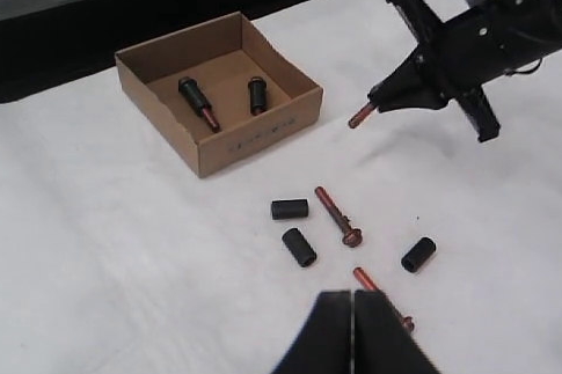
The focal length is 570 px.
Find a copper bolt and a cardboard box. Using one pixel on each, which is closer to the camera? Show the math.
Copper bolt: pixel (370, 108), depth ≈ 49.8 cm
Cardboard box: pixel (220, 52), depth ≈ 64.1 cm
Depths: 49.8 < 64.1
Closer to the camera: copper bolt
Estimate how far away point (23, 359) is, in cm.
41.5
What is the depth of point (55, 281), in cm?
45.4
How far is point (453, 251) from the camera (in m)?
0.538
